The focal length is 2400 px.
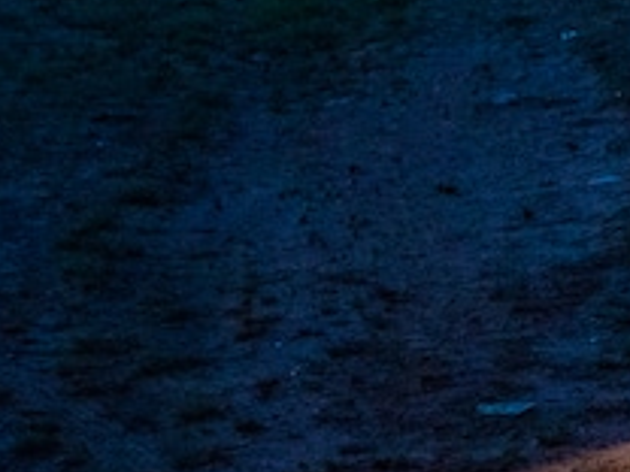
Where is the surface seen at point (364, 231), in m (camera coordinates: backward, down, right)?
(-11.15, -0.02, 0.23)

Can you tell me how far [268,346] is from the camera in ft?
30.6

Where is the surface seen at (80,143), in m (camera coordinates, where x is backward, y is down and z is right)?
(-12.99, -0.49, -1.23)

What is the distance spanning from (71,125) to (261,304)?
3.80 meters

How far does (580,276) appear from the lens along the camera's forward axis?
10218mm

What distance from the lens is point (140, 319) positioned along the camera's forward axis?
31.9 ft

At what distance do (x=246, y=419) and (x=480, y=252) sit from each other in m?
2.57

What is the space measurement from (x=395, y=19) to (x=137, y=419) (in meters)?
8.99

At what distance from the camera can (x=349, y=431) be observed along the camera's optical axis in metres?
8.27

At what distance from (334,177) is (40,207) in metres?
1.56

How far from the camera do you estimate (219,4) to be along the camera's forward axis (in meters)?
17.7

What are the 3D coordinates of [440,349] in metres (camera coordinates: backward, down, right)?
(-9.24, 0.44, 0.48)

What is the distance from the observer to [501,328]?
950cm

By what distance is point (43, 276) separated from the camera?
1031 centimetres

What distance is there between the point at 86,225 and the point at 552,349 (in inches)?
111

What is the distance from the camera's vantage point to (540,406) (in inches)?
330

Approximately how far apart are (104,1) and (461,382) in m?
9.21

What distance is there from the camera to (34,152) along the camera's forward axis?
1274 centimetres
